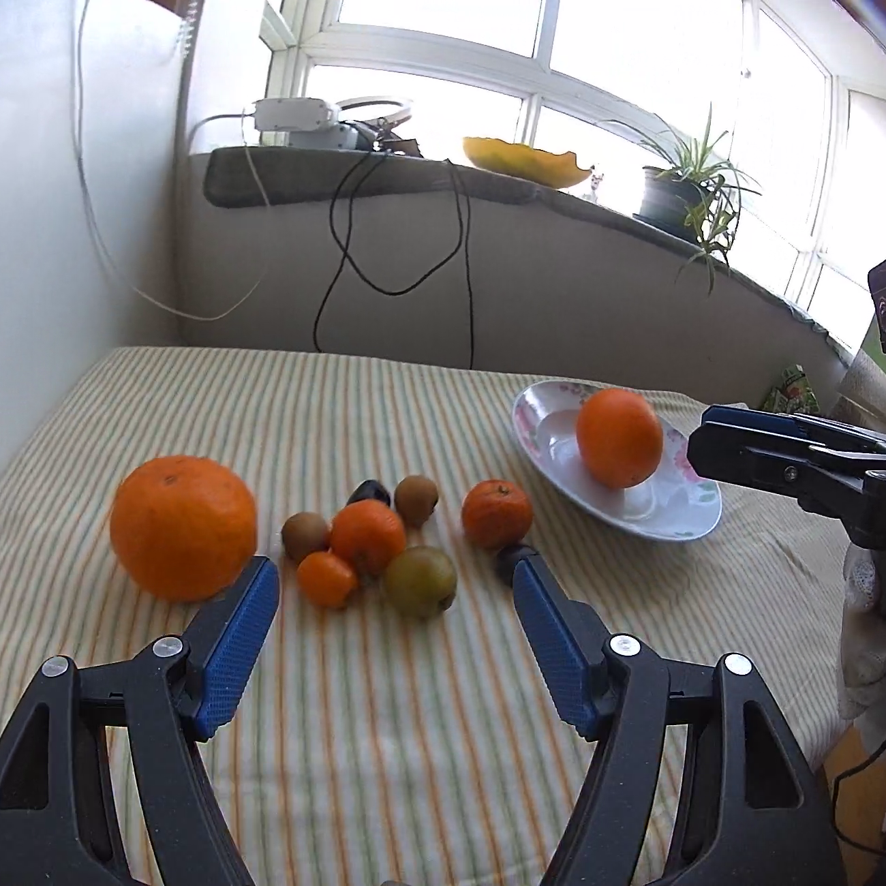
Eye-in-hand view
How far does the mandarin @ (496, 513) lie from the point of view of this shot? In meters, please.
It's about 0.214 meters away.
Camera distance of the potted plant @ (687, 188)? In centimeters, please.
It's roughly 42.1 centimeters from the lens.
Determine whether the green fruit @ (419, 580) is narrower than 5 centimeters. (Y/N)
Y.
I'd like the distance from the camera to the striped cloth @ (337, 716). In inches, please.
I'd estimate 5.8 inches.
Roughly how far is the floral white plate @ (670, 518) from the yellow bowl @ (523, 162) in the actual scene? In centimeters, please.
About 49.0 centimeters.
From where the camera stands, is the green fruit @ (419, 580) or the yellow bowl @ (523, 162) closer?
That's the green fruit.
